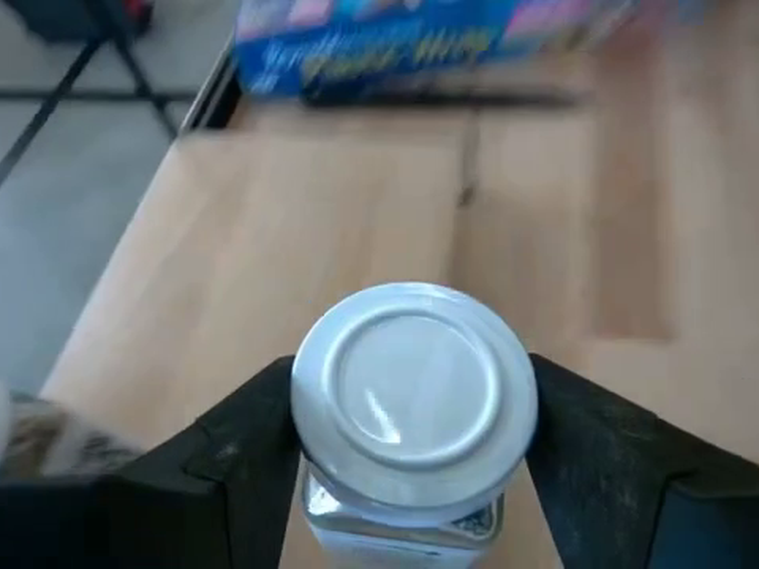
What distance is the white lid @ <416, 389> from the camera at?
That's 8.6 cm.
Before I pick it up, is the white lid @ <416, 389> wider than 2.5 cm? (yes/no)
Yes
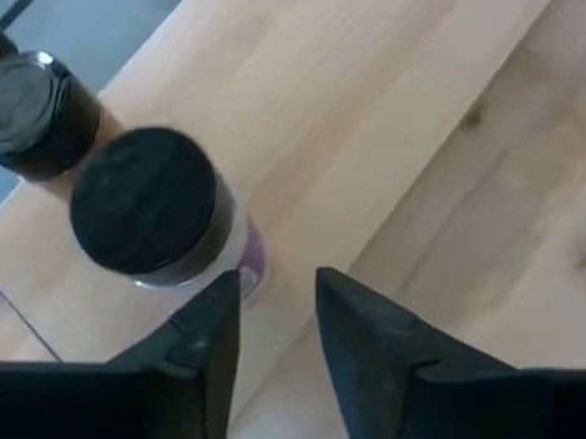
What distance is the black lid @ <144, 191> from the camera at?
That's 11.1 cm.
Before I pick it up, is the black lid @ <144, 191> wider than 3.1 cm? (yes/no)
Yes
